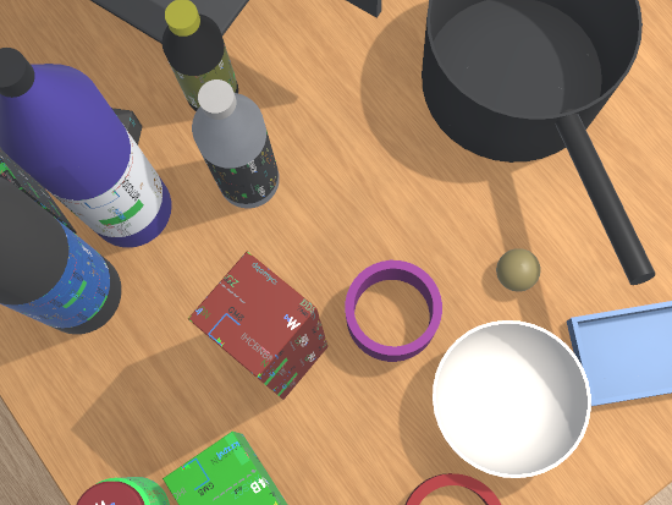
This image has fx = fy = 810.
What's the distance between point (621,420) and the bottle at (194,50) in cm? 54.1
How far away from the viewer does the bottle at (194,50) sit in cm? 76.9
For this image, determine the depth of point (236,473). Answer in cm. 72.3
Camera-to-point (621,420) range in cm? 78.9
